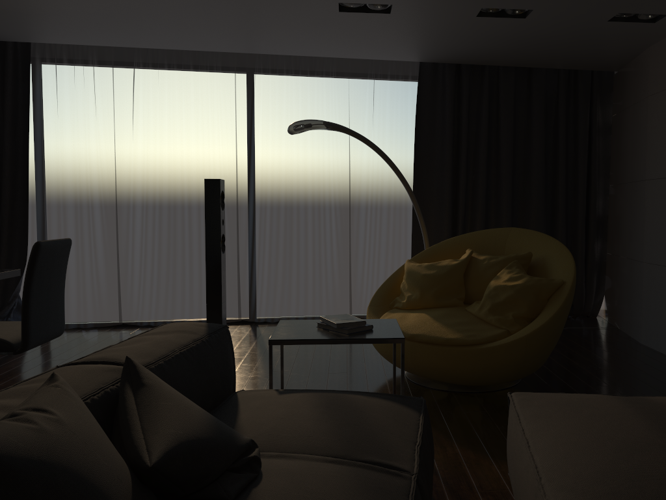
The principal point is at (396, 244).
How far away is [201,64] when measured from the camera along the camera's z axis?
213 inches

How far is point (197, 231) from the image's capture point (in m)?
5.53

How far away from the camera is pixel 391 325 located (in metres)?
2.83

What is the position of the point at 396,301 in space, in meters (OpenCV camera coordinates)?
(0.00, 0.42, 4.24)

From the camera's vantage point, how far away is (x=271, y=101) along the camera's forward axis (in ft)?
18.3

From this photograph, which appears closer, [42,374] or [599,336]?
[42,374]

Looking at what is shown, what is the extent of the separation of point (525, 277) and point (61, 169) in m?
4.28

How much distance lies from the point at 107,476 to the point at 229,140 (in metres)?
4.76

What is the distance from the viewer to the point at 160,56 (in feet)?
17.5

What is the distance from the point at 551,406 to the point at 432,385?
1.61 metres

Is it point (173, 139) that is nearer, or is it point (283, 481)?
point (283, 481)

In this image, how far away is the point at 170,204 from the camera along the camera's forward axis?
5.47 meters

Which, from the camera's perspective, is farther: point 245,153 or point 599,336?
point 245,153

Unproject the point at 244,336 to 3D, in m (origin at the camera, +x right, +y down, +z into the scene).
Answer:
(-1.36, 0.82, 5.11)

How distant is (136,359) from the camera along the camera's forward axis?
1.77m

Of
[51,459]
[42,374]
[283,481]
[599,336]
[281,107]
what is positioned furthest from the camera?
[281,107]

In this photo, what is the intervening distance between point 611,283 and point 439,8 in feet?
10.9

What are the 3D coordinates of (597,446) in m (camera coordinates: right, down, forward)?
(0.61, 0.61, 1.73)

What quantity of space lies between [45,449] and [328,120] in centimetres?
486

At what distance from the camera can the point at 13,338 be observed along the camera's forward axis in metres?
2.92

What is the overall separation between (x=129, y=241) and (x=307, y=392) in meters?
3.93

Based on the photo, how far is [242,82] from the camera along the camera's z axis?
5500 mm

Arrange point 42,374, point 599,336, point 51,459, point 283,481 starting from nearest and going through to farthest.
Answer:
point 51,459 < point 283,481 < point 42,374 < point 599,336
